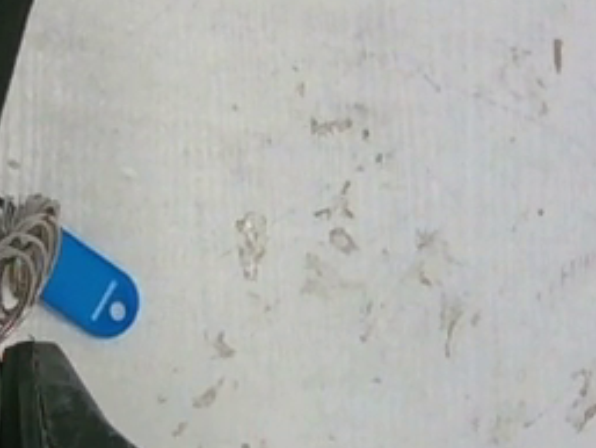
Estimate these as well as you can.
**From where this photo was taken, how far away is the point at (244,256)? Answer in a sentence.**
From the look of it, the point at (244,256) is 33.3 cm from the camera.

**What's the distance to the point at (488,214) from the camera position? Answer in a sentence.**
From the viewpoint of this photo, the point at (488,214) is 37.6 cm away.

**How far from the camera would you say the point at (483,196) is? Answer in a sentence.**
Measured from the camera, the point at (483,196) is 37.7 cm away.

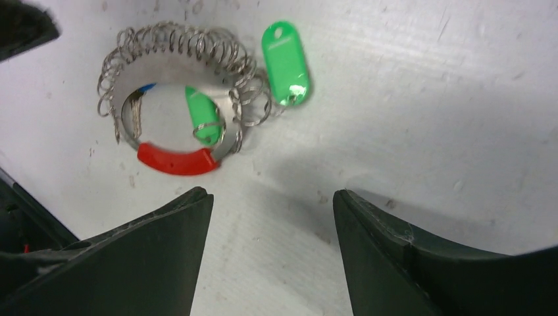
**From where this photo was taken, how far away is the point at (296,83)? Answer in a sentence.**
From the look of it, the point at (296,83) is 15.8 cm from the camera.

**What's the distance to the point at (488,158) from the camera position? Answer in a sentence.**
From the viewpoint of this photo, the point at (488,158) is 12.6 cm away.

**How far from the camera would you say the point at (222,283) is? Answer in a sentence.**
Measured from the camera, the point at (222,283) is 21.6 cm away.

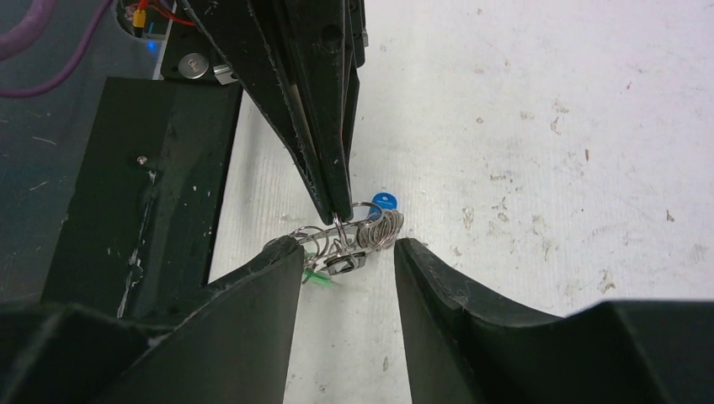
**From where this photo was taken, how far away is the point at (359,304)? Answer in a sentence.**
From the look of it, the point at (359,304) is 31.2 cm from the camera.

**What's the distance to the point at (215,55) from the camera position? Answer in a sentence.**
From the viewpoint of this photo, the point at (215,55) is 37.1 cm away.

**How far from the camera would you say the point at (164,278) is? Answer in a sentence.**
Measured from the camera, the point at (164,278) is 31.4 cm away.

